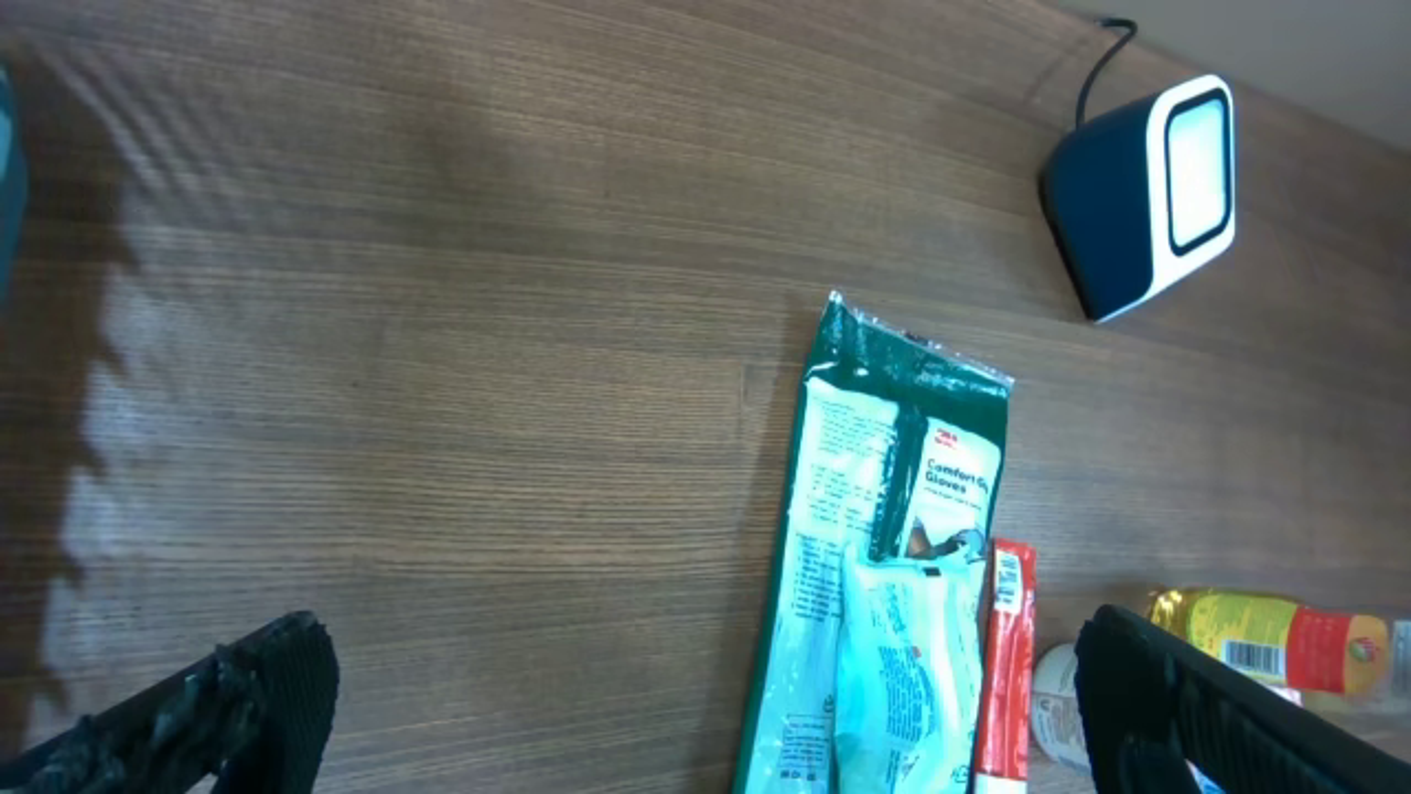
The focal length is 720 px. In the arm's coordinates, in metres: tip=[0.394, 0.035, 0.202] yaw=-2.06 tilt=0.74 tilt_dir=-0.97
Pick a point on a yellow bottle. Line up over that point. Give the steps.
Yellow bottle: pixel (1295, 647)
Going straight down, the gripper lands at: (499, 568)
Error right in the image ≈ 0.400 m
Error up in the image ≈ -0.043 m
Image right, in the arm's axes = (cos(yaw), sin(yaw)) = (cos(-2.06), sin(-2.06)) = (-0.470, -0.883)
Image up, in the arm's axes = (-sin(yaw), cos(yaw)) = (0.883, -0.470)
Move = error right · image right + error up · image up = 0.400 · (-0.470, -0.883) + (-0.043) · (0.883, -0.470) = (-0.226, -0.333) m
New position = tip + move = (0.394, 0.035) + (-0.226, -0.333) = (0.168, -0.298) m
Length of the move = √((-0.226)² + (-0.333)²) = 0.402 m
Lined up before the move (within 0.02 m)? 0.402 ≥ 0.02, so no
